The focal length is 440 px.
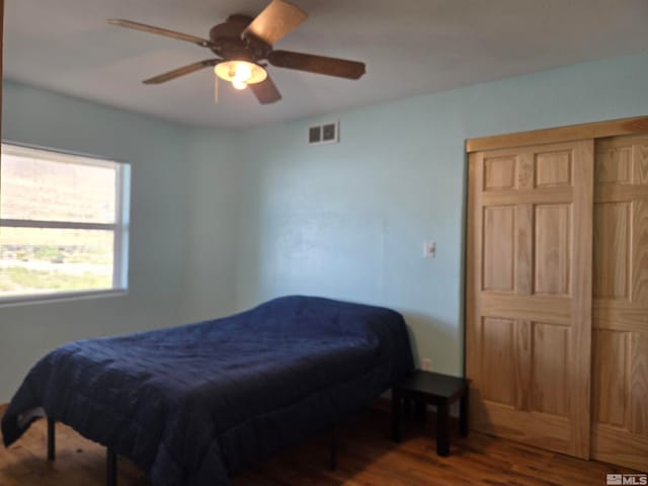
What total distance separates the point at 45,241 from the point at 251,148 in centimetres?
197

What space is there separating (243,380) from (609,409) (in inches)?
88.0

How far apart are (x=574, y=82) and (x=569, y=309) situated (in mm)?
1433

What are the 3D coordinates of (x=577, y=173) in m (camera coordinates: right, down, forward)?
(1.60, -0.44, 2.77)

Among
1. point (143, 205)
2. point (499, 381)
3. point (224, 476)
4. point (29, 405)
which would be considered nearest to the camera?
point (224, 476)

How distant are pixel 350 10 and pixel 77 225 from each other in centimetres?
284

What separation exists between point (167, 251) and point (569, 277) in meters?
3.38

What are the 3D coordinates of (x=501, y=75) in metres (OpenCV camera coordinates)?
(1.20, -1.13, 2.96)

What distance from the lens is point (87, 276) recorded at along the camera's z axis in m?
3.75

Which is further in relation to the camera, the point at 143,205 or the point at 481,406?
the point at 143,205

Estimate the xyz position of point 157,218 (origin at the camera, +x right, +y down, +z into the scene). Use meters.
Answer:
(-1.57, -0.23, 4.13)

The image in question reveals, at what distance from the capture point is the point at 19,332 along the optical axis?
325 centimetres

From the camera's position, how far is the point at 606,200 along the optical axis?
2.71m

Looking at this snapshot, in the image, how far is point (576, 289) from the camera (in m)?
2.76

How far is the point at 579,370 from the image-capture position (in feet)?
9.02

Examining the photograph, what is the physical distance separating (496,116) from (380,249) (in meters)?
1.28

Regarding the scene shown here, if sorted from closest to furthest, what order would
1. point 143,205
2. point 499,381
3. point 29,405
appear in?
1. point 29,405
2. point 499,381
3. point 143,205

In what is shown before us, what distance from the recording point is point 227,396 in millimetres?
2012

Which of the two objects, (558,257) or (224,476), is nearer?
(224,476)

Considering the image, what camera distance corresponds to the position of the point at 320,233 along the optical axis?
12.7 ft

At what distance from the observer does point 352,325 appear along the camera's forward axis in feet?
10.3

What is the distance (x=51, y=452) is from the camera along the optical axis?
2598mm

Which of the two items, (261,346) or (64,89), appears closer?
(261,346)
